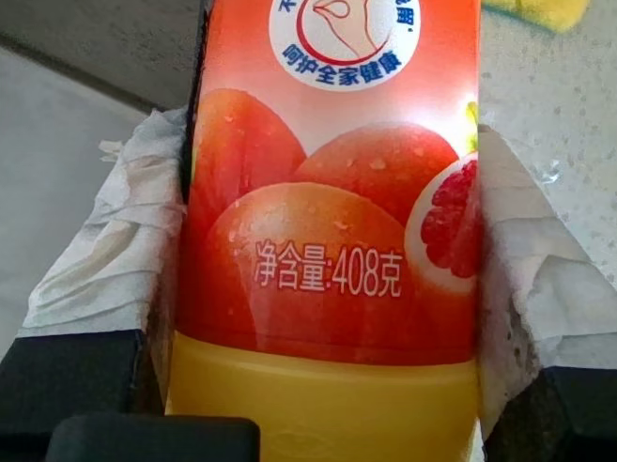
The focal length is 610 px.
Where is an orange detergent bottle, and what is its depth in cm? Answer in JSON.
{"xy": [324, 347], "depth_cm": 9.4}
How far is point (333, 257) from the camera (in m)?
0.095
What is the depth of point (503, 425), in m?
0.094
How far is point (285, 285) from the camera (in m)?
0.096
